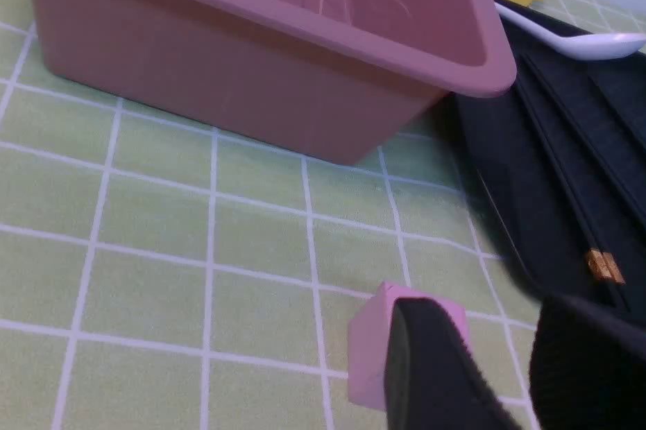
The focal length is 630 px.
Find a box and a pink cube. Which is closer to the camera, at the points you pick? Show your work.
Box: at (250, 62), depth: about 27.0 cm
Pink cube: at (368, 353), depth: about 24.1 cm
Compare the depths: 24.1 < 27.0
Answer: pink cube
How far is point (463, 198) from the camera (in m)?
0.350
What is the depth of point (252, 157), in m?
0.315
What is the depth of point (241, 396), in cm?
23.0
